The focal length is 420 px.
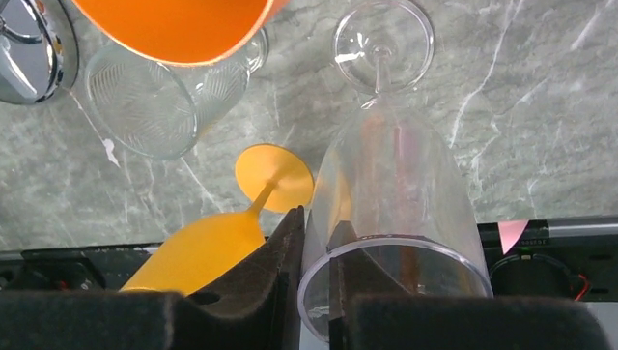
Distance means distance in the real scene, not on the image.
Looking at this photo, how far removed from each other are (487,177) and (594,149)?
0.076 meters

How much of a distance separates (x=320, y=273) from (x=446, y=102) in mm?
226

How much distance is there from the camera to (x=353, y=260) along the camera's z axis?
9.7 centimetres

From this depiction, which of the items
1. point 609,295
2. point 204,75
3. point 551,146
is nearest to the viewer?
point 204,75

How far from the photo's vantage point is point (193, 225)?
0.289 metres

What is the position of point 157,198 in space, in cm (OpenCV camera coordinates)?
(-15.7, 2.4, 44.7)

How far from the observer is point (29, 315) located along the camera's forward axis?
0.034m

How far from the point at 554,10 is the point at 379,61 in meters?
0.114

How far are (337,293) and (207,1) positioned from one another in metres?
0.131

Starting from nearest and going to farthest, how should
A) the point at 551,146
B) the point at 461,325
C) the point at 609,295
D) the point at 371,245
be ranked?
1. the point at 461,325
2. the point at 371,245
3. the point at 551,146
4. the point at 609,295

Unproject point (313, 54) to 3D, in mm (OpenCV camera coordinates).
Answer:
(3, -88, 305)

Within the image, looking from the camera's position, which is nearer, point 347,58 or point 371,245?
point 371,245

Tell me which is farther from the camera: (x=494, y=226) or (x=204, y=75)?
(x=494, y=226)

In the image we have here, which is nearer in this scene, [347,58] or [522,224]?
[347,58]

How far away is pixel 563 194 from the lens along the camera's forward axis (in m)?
0.311

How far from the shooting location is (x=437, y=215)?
118 mm

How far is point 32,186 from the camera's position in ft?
1.631

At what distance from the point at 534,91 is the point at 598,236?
0.452 feet

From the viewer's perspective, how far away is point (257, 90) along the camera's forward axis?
1.103 feet

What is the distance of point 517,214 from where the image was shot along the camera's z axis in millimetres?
333

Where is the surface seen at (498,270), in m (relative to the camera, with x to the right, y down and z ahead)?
(0.159, 0.080, 0.343)

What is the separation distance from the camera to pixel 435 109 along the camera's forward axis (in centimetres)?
30.2
